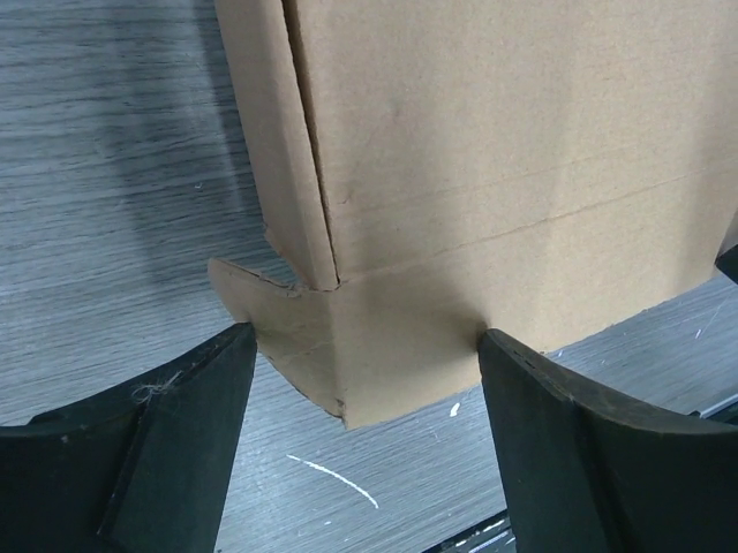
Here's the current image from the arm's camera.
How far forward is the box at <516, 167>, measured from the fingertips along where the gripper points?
21 millimetres in the pointing direction.
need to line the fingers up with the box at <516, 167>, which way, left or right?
Looks like right.
